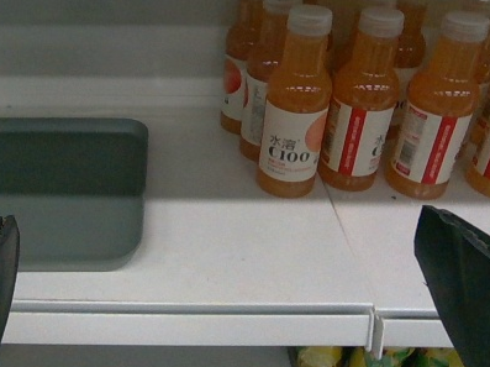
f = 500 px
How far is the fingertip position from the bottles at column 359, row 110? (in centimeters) 41.8
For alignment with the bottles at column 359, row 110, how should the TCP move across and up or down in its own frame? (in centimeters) right by 16.7, down by 16.5
